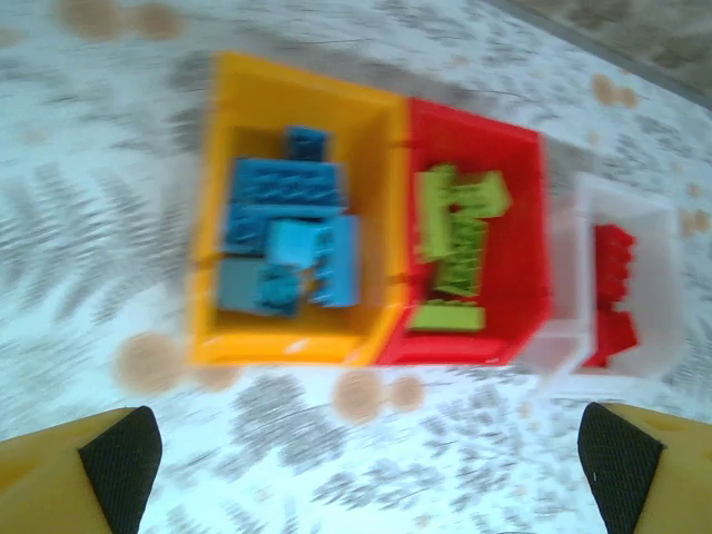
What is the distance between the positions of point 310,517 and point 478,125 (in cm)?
30.1

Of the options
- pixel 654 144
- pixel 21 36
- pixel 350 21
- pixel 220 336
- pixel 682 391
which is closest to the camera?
pixel 220 336

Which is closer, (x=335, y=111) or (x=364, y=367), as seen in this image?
(x=335, y=111)

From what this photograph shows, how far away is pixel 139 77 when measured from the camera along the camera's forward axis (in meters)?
0.298

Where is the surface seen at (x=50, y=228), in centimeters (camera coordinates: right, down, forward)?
(-19.2, -2.4, 26.6)

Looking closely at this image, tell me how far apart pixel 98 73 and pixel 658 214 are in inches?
18.11

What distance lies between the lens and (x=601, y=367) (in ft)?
1.289

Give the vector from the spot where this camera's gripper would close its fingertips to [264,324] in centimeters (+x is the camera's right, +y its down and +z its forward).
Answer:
(-6.3, 0.2, 18.3)

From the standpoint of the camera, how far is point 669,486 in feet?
0.221

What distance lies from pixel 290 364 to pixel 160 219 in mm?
134

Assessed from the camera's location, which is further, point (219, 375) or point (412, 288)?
point (219, 375)

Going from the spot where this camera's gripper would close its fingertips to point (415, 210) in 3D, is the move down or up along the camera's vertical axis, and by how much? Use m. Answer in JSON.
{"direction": "up", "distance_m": 0.071}

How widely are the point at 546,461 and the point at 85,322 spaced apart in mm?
385

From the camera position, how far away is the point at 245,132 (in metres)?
0.318

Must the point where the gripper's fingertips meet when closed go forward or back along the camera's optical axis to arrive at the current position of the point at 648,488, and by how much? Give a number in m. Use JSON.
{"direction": "back", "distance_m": 0.021}

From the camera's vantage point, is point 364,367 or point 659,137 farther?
point 659,137

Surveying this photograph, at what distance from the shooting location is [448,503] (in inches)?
13.54

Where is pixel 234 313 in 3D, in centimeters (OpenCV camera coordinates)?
(-8.2, 3.0, 28.1)

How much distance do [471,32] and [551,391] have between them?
344mm

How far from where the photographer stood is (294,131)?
307mm

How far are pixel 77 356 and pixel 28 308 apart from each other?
4.0 cm

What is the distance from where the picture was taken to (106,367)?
0.267 meters

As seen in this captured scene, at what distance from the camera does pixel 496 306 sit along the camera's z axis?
0.345 metres

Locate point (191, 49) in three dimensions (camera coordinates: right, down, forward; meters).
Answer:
(-0.123, -0.160, 0.315)

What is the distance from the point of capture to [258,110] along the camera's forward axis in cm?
29.4

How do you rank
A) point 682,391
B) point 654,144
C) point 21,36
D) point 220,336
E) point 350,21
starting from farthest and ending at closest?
point 654,144 > point 682,391 > point 350,21 > point 21,36 > point 220,336

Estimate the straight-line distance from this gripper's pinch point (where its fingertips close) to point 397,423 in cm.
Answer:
25.9
